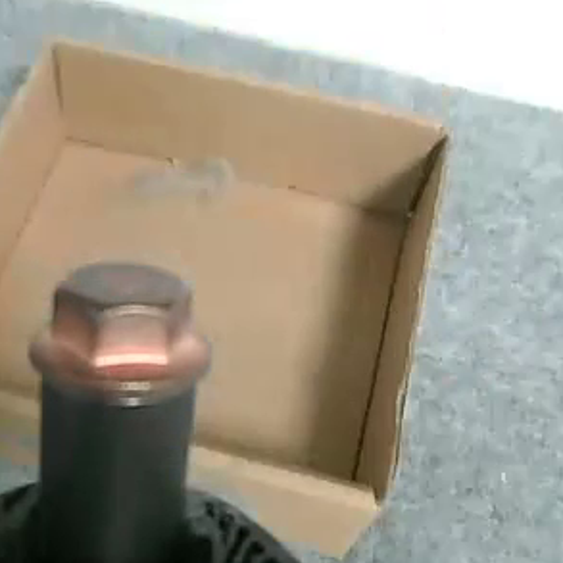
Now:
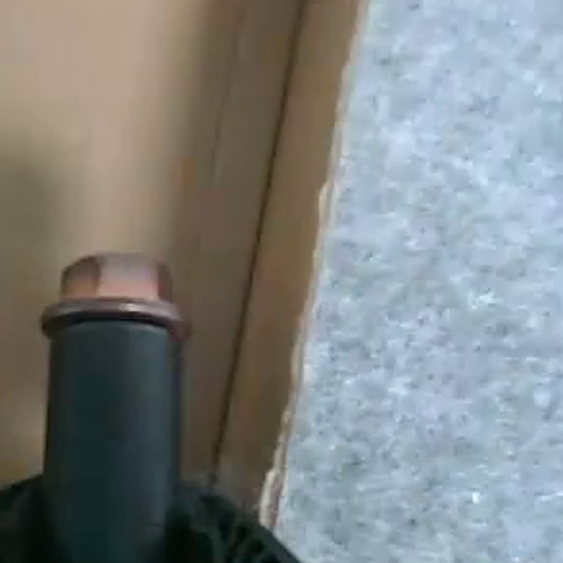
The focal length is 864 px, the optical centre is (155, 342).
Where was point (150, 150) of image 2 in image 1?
[324, 305]
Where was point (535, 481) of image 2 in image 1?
[537, 479]
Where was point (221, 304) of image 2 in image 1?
[362, 378]
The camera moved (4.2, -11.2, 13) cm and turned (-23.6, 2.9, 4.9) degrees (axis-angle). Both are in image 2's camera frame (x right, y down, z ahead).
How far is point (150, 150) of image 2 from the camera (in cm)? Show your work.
In image 1: (324, 305)
Lens distortion: small
Corrected for the turn = (324, 305) rotated by (23.6, -2.9, -4.9) degrees = (275, -93)
Disparity in y = -93 − 150 = -243 px
Pixels from centre = -93 − 342 = -435 px
Depth = (focal length × move down − pixels from centre × move ahead) / disparity = (864 × (-11.2) − (-435) × 13) / (-243) = (-9676.8 − (-5655)) / (-243) = -4021.8 / (-243) = 16.6 cm
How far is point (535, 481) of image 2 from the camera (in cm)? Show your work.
In image 1: (537, 479)
Lens distortion: small
Corrected for the turn = (537, 479) rotated by (23.6, -2.9, -4.9) degrees = (490, 86)
Disparity in y = 86 − 481 = -395 px
Pixels from centre = 86 − 342 = -256 px
Depth = (focal length × move down − pixels from centre × move ahead) / disparity = (864 × (-11.2) − (-256) × 13) / (-395) = (-9676.8 − (-3328)) / (-395) = -6348.8 / (-395) = 16.1 cm
